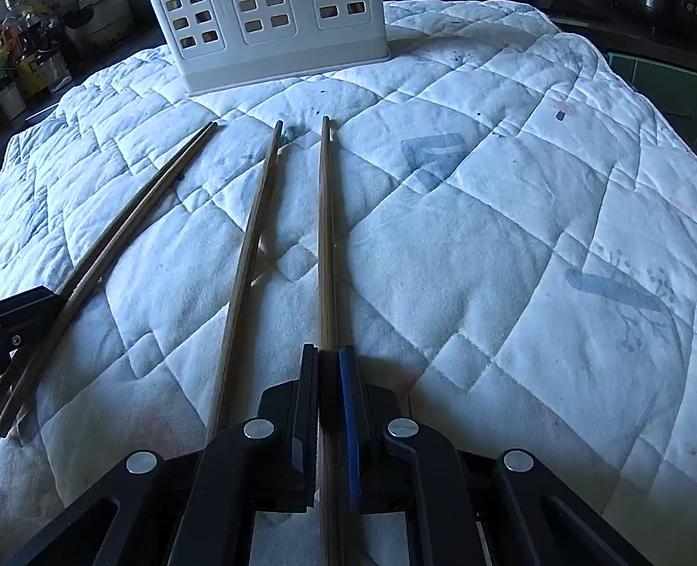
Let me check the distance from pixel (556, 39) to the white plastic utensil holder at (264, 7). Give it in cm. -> 29.9 centimeters
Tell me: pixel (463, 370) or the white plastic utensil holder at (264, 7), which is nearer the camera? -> pixel (463, 370)
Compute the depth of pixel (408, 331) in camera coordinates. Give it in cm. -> 13.5 centimeters
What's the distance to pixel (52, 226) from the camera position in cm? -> 20.8 centimeters
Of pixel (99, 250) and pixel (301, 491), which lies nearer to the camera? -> pixel (301, 491)
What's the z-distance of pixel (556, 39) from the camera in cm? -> 29.3 centimeters
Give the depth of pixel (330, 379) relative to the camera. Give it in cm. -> 12.1 centimeters
